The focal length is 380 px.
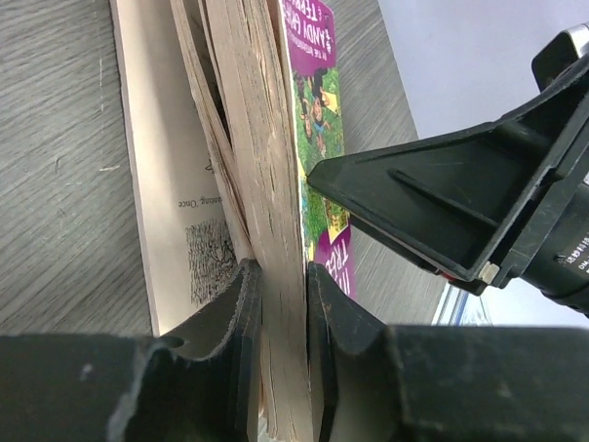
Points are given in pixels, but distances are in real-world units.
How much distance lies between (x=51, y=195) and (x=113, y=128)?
0.036 meters

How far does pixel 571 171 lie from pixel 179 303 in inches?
7.07

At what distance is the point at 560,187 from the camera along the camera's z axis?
15.7 centimetres

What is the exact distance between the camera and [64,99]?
0.460 feet

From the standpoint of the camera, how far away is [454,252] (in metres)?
0.156

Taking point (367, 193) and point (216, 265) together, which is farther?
point (216, 265)

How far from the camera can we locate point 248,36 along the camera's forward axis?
0.131m

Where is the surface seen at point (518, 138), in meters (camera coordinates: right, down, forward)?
(0.088, -0.033, 0.149)

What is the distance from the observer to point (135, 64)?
0.522 ft

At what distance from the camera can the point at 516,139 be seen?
15.0 cm

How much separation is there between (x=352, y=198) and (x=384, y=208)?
14 millimetres

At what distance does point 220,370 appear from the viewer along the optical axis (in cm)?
6.7

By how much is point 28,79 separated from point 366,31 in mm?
257

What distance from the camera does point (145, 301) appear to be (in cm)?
16.5

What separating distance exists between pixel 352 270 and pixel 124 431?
20.7 centimetres

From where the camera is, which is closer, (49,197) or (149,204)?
(49,197)

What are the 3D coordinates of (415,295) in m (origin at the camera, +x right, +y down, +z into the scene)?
(0.122, 0.074, 0.383)

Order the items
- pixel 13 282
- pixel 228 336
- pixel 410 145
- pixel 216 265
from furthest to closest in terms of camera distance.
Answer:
1. pixel 216 265
2. pixel 410 145
3. pixel 13 282
4. pixel 228 336

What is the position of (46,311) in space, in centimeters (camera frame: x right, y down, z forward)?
(-8.9, 3.2, 13.5)

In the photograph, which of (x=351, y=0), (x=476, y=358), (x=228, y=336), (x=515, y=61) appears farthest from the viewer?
(x=515, y=61)

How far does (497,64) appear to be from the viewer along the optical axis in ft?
1.130

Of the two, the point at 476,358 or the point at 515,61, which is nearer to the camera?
the point at 476,358

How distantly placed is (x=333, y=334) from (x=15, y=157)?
123 millimetres
